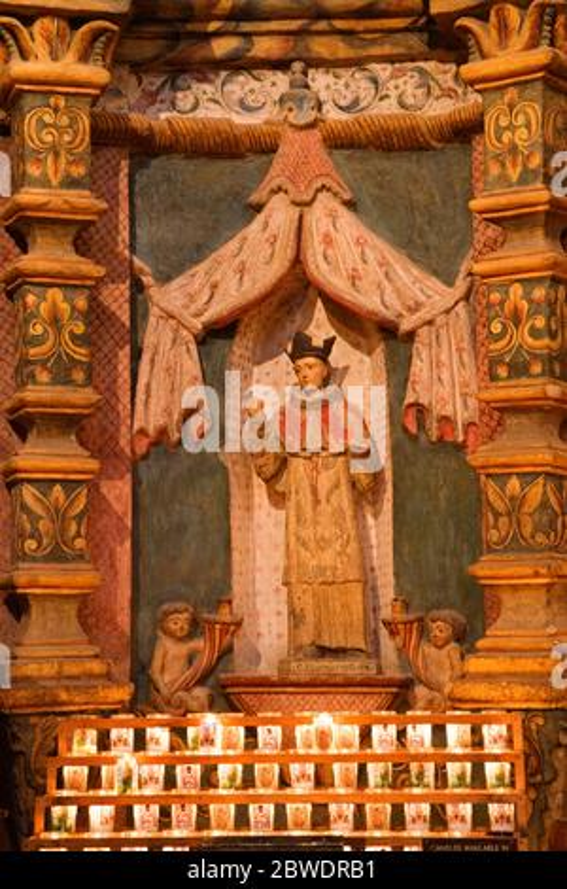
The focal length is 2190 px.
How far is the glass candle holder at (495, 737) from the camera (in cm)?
1019.5
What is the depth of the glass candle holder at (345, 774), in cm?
1010.9
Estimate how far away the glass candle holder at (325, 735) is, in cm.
1030.5
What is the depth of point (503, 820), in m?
9.742
